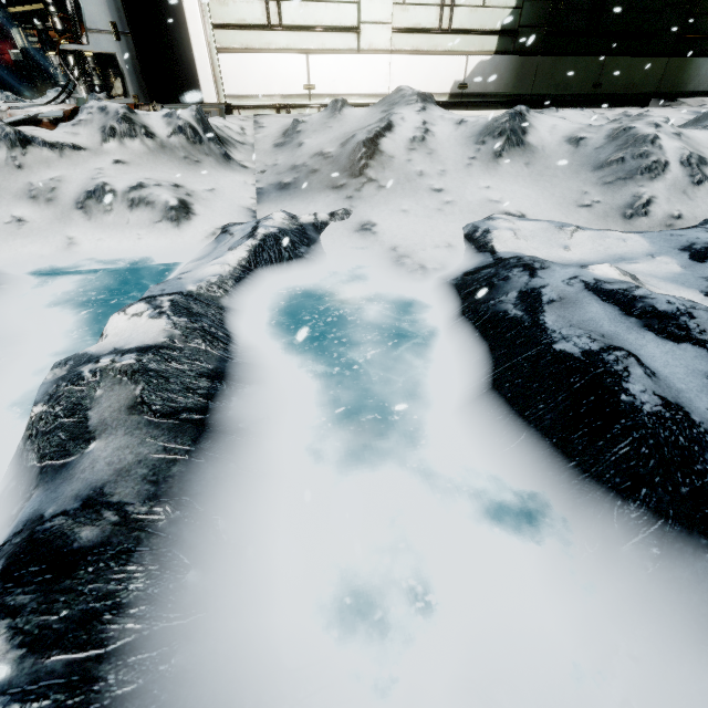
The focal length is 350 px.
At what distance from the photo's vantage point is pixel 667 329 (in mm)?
1991

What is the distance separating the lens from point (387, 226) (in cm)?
416

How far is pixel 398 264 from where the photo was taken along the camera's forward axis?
353 cm

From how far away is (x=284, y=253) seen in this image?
3.54 metres

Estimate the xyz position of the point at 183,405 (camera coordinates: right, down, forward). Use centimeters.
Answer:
(-90, 27, 186)

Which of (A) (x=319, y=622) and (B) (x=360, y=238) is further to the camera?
(B) (x=360, y=238)

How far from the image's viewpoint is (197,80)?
7418 mm

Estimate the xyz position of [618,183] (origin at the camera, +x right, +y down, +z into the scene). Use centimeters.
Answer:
(347, -224, 464)

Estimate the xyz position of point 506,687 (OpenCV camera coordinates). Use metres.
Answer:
(0.53, 1.16, 1.24)

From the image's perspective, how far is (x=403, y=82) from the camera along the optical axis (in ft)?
26.3

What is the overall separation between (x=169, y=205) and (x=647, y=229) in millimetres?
5650

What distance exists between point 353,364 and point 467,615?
1637mm

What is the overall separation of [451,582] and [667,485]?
0.98 m

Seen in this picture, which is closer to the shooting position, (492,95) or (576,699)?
(576,699)

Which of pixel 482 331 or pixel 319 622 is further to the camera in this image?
pixel 482 331

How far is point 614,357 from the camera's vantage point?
177cm

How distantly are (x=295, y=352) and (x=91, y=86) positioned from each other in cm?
1716

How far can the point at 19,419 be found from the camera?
84.5 inches

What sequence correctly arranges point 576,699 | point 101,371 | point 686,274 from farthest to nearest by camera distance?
point 686,274 → point 101,371 → point 576,699

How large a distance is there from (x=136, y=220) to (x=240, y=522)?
3979 millimetres

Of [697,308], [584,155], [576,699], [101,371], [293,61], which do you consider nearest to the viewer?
[576,699]

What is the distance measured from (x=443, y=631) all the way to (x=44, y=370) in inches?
115

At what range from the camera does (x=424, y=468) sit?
6.52 ft
